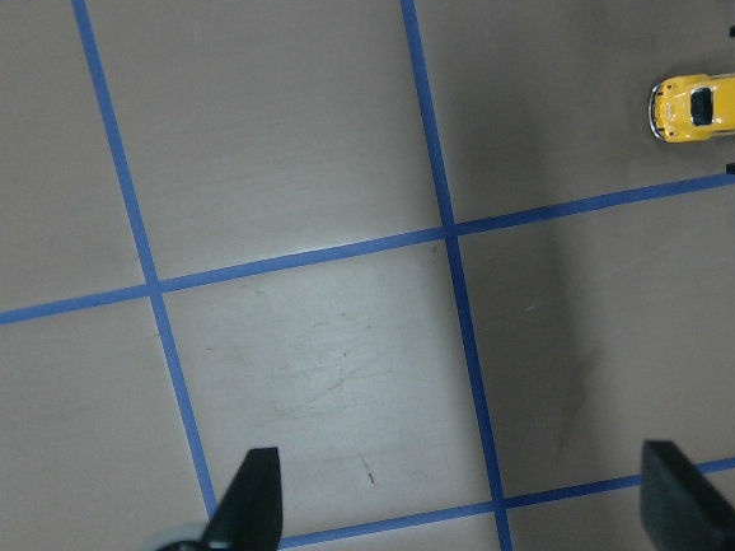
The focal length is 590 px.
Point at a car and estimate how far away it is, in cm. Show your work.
Position in the image: (700, 106)
Edges: (722, 75), (729, 134)
Span in pixels = sqrt((729 - 722)^2 + (134 - 75)^2) = 59 px
True span: about 4.2 cm
Distance = focal length * true span / span in pixels = 590 * 4.2 / 59 = 42.0 cm
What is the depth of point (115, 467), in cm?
49.7
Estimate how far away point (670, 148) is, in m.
0.456
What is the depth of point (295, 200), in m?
0.460
